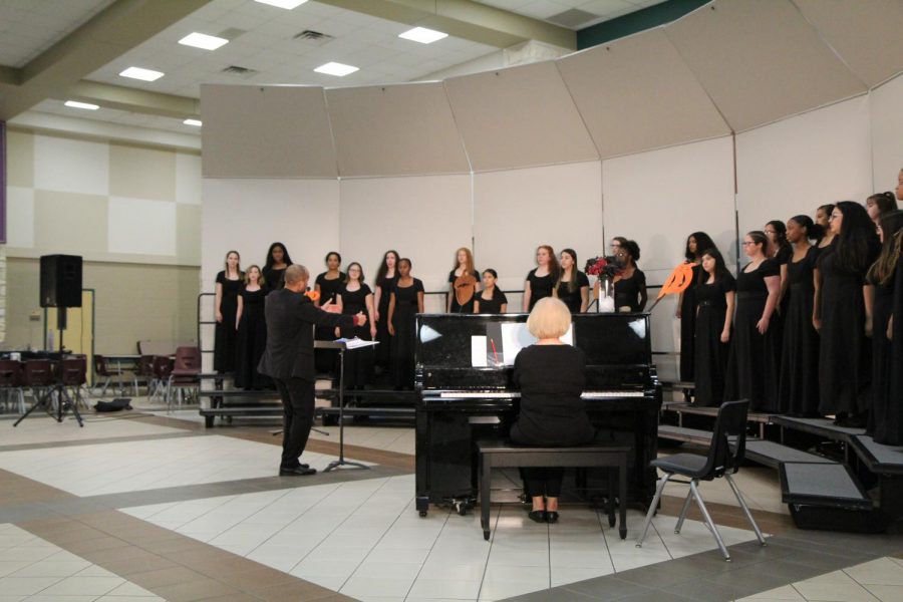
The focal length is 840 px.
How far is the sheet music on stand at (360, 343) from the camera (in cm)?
596.9
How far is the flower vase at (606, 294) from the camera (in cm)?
704.3
